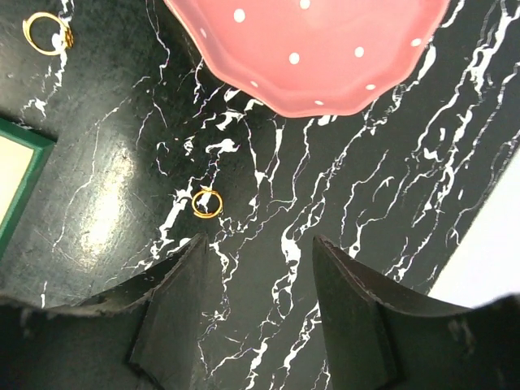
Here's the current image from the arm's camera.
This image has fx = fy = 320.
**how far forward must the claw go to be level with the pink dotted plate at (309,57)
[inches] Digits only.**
5.1

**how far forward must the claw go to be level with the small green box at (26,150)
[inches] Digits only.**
1.9

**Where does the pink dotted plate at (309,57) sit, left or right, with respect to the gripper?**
right

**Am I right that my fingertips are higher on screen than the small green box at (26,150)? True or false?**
false

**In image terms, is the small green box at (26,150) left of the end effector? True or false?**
true

